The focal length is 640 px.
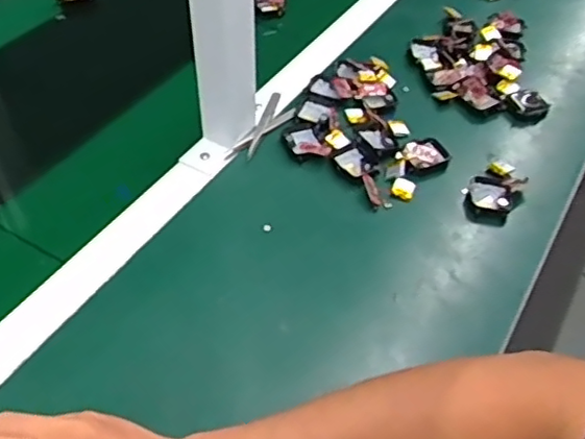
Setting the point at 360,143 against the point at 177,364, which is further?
the point at 360,143

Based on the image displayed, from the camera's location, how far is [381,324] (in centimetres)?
50.8

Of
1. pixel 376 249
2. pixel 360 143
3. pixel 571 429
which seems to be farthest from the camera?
pixel 360 143

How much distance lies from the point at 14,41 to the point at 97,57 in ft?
0.346

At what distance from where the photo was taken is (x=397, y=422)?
37.3 centimetres

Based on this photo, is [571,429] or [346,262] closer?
[571,429]

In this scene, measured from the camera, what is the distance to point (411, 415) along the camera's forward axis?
0.375 m

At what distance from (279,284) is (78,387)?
17.3 centimetres

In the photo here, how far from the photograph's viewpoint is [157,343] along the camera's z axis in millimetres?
495

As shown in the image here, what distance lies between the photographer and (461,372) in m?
0.388

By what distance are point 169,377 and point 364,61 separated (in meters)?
0.408

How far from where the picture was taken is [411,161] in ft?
1.984

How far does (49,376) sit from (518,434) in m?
0.328

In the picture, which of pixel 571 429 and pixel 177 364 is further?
pixel 177 364

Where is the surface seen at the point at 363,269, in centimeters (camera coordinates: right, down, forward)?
(5.9, 4.2, 53.0)

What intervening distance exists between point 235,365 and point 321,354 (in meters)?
0.068

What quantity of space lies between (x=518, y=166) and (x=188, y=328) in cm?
35.2

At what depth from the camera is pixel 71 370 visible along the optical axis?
0.478 metres

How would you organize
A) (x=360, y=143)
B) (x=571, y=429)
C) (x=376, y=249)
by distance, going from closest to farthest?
1. (x=571, y=429)
2. (x=376, y=249)
3. (x=360, y=143)

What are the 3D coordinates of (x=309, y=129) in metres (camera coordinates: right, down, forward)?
(0.017, -0.089, 0.634)

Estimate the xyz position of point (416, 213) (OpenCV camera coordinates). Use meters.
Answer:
(0.112, -0.006, 0.577)

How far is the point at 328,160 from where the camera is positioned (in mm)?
608

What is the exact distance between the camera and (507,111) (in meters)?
0.664
